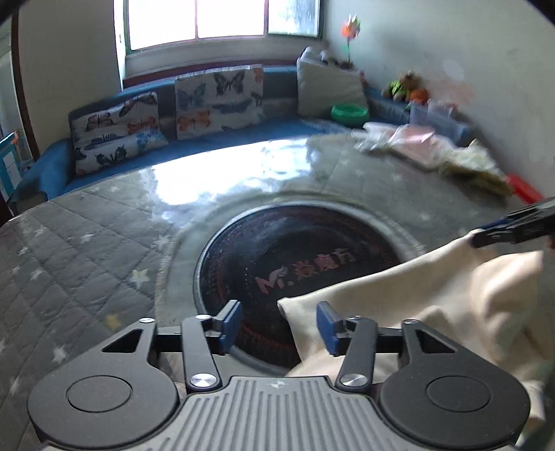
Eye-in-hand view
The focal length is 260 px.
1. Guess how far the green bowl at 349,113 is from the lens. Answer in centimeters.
Maybe 155.2 cm.
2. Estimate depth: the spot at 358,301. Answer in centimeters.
The camera is 21.3 cm from the spot at 358,301.
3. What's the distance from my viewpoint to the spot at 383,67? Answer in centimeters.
Maybe 169.8 cm.
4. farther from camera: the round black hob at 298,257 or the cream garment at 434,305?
The more distant is the round black hob.
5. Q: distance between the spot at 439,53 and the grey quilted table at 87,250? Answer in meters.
It comes to 2.136 m.
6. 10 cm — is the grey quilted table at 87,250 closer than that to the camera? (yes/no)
no
